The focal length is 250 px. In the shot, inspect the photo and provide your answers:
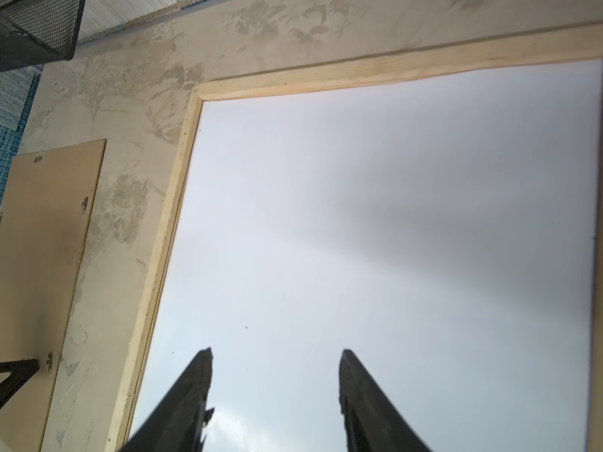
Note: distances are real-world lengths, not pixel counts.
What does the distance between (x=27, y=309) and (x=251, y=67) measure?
465 millimetres

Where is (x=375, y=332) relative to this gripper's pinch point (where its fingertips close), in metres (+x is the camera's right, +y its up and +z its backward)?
(0.063, -0.022, -0.095)

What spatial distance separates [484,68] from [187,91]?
0.30 meters

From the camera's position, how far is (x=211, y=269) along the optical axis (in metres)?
0.24

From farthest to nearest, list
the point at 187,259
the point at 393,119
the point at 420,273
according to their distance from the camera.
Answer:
the point at 187,259
the point at 393,119
the point at 420,273

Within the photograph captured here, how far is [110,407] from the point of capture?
0.26m

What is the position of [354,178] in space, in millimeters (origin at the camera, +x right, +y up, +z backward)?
(42, 36, -213)

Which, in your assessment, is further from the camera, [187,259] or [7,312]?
[7,312]

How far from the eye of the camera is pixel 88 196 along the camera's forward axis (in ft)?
1.11

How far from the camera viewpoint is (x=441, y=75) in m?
0.20

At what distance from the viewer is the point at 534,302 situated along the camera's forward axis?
165 millimetres

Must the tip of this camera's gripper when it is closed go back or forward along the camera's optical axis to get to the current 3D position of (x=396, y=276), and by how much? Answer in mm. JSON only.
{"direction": "forward", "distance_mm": 96}

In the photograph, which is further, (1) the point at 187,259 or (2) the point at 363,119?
(1) the point at 187,259

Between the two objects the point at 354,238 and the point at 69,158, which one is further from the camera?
the point at 69,158

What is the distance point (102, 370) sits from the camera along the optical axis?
272 millimetres

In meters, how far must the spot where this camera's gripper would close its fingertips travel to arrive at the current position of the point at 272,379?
0.13

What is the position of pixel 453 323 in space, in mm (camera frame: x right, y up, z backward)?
(96, -59, -175)

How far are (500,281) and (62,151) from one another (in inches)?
23.28

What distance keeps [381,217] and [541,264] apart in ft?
0.30

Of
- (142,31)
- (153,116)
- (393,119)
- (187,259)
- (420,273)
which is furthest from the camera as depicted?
(142,31)

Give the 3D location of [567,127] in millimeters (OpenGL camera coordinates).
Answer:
(162, 57, -174)

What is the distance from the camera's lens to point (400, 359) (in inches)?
7.13

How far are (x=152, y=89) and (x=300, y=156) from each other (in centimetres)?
25.4

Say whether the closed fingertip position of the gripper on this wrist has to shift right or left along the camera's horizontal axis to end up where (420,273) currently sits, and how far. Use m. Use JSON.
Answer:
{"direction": "right", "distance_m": 0.092}

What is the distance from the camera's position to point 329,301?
203 millimetres

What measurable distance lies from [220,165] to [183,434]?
9.21 inches

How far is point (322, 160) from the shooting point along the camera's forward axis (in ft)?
0.74
